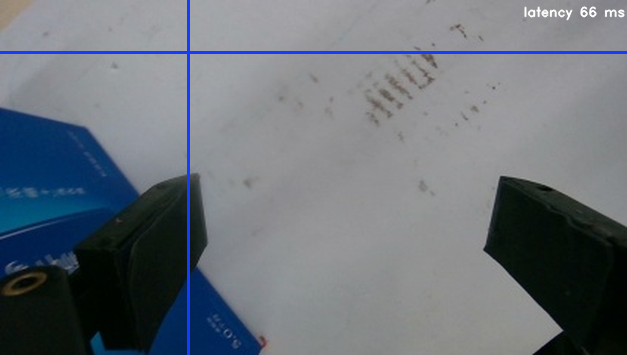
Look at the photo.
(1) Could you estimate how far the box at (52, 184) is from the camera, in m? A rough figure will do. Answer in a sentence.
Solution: Relative to the camera, the box at (52, 184) sits at a depth of 0.20 m.
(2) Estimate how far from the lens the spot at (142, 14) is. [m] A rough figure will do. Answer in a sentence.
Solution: Relative to the camera, the spot at (142, 14) sits at a depth of 0.27 m.
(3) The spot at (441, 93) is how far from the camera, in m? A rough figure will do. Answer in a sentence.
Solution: The distance between the lens and the spot at (441, 93) is 0.26 m.
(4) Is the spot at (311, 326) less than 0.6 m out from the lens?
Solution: yes
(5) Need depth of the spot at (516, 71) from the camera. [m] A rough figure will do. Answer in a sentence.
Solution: Along the camera's viewing axis, the spot at (516, 71) is 0.26 m out.
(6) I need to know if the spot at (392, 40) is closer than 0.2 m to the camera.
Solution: no
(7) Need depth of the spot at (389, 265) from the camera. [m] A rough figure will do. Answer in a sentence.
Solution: The spot at (389, 265) appears at a camera distance of 0.26 m.
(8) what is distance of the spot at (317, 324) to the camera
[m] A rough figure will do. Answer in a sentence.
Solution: In this image, the depth of the spot at (317, 324) is roughly 0.27 m.
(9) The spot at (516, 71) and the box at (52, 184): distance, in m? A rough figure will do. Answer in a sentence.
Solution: Going straight from the spot at (516, 71) to the box at (52, 184) covers 0.34 m.
